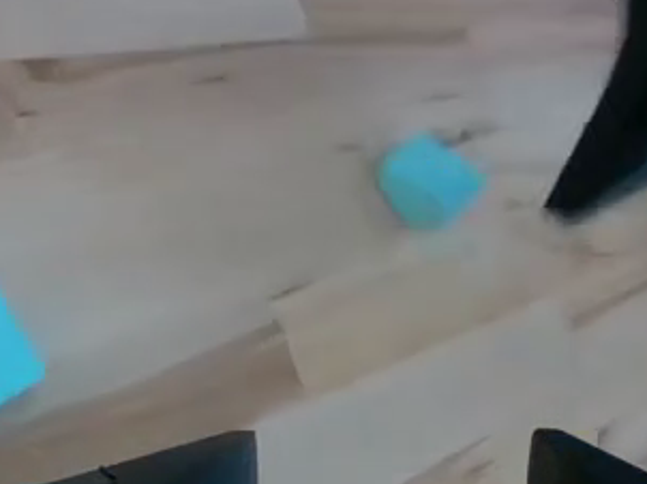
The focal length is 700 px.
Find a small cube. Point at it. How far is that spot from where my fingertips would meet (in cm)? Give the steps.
Where the fingertips would meet: pixel (394, 464), depth ≈ 11.0 cm
Small cube: pixel (429, 178), depth ≈ 29.1 cm
Forward = object depth − fingertip depth = 29.1 − 11.0 = 18.1 cm
Right of the fingertips ≈ 3.1 cm
Down from the fingertips ≈ -8.8 cm
Total distance = √(forward² + right² + down²) = √(18.1² + 3.1² + (-8.8)²) = 20.4 cm
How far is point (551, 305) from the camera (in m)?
0.32
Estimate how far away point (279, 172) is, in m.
0.25
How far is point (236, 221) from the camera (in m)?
0.24
